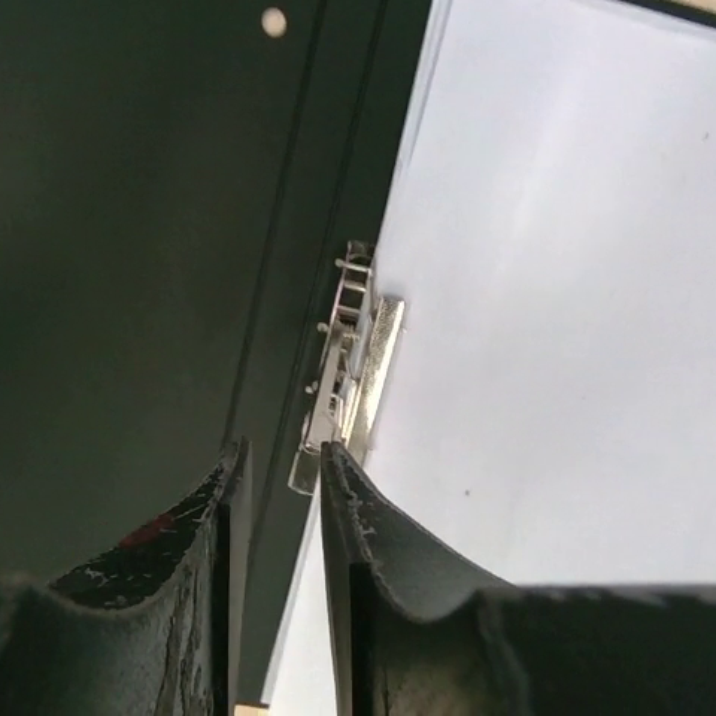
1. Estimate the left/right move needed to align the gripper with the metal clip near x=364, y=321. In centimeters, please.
2.8 cm right
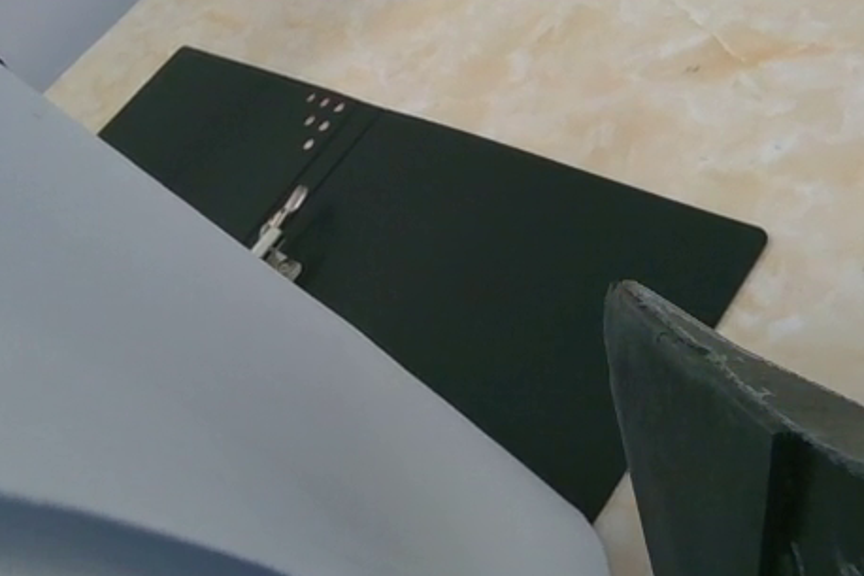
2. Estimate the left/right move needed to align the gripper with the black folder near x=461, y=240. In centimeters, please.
2.4 cm right
